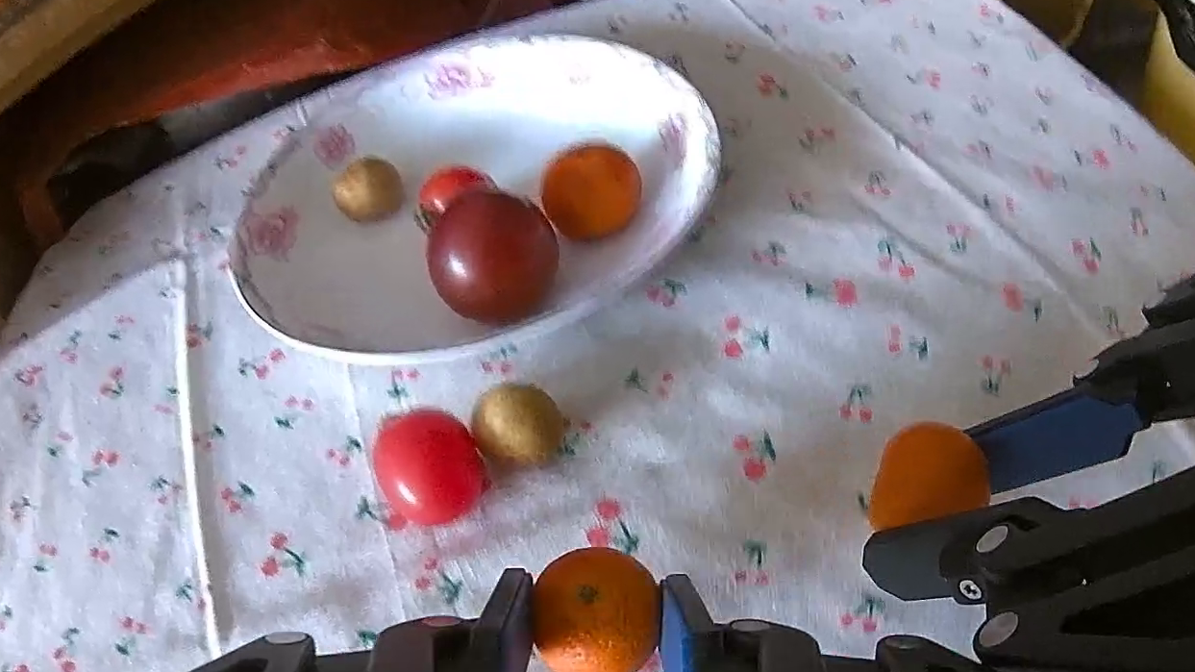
Would a finger opening of 4 centimetres be wide enough for the brown fruit at x=517, y=424? Yes or no? -> Yes
Which direction, right or left, would a robot push the white cherry-print cloth at x=881, y=217 to get it to the brown fruit at x=517, y=424? -> Left
When the small orange at x=597, y=616 is the comparison point, does the white floral plate at x=650, y=83 sit closer to the camera or farther from it? -> Farther
Toward which side of the frame must the white cherry-print cloth at x=881, y=217 be moved to get to the white floral plate at x=650, y=83? Say left or right. -> Left
which direction does the small orange at x=597, y=616 need to be dragged to reach the white cherry-print cloth at x=881, y=217, right or left? -> Right
Picture-wise, is the small orange at x=597, y=616 up or down from the white cherry-print cloth at x=881, y=217? -> Down
